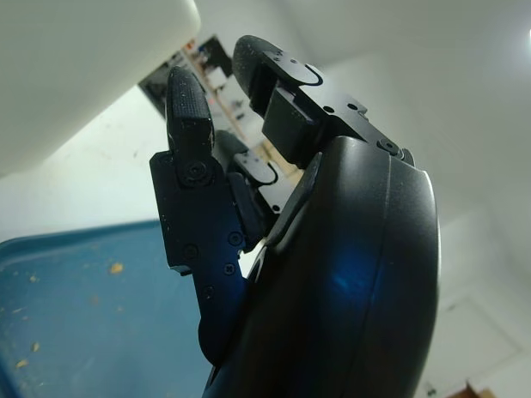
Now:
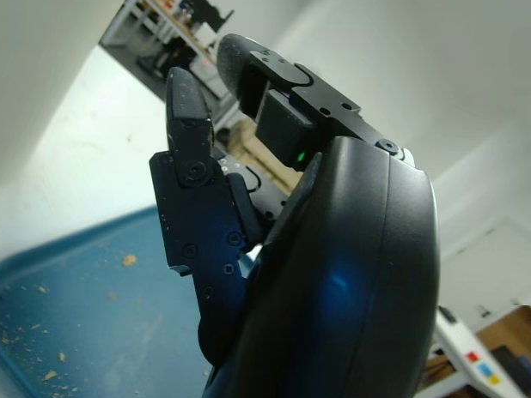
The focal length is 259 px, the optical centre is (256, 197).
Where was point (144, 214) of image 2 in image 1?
[137, 226]
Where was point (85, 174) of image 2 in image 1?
[90, 179]
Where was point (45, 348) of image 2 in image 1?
[23, 336]
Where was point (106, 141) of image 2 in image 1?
[114, 153]
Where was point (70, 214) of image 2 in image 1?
[69, 213]
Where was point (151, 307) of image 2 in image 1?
[128, 318]
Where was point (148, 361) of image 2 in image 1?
[116, 371]
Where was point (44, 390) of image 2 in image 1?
[15, 378]
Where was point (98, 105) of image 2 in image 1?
[113, 120]
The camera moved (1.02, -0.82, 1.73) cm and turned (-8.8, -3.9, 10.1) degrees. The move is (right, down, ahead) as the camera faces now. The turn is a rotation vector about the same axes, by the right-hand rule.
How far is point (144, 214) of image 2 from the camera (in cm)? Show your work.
Match in image 1: (137, 226)
Lens distortion: small
Without the rotation = (137, 226) rotated by (8.8, 3.9, -10.1) degrees = (162, 204)
Shift in x = 162 − 144 = 18 px
Pixels from centre = 162 − 256 = -94 px
Depth = (focal length × move right − pixels from centre × move ahead) ÷ shift = (259 × 1.02 − (-94) × 1.73) ÷ 18 = (264.18 − (-162.62)) ÷ 18 = 426.8 ÷ 18 = 23.7 cm
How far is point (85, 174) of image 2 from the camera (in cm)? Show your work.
Match in image 1: (90, 179)
Lens distortion: small
Without the rotation = (90, 179) rotated by (8.8, 3.9, -10.1) degrees = (108, 167)
Shift in x = 108 − 85 = 23 px
Pixels from centre = 108 − 256 = -148 px
Depth = (focal length × move right − pixels from centre × move ahead) ÷ shift = (259 × 1.02 − (-148) × 1.73) ÷ 23 = (264.18 − (-256.04)) ÷ 23 = 520.22 ÷ 23 = 22.6 cm
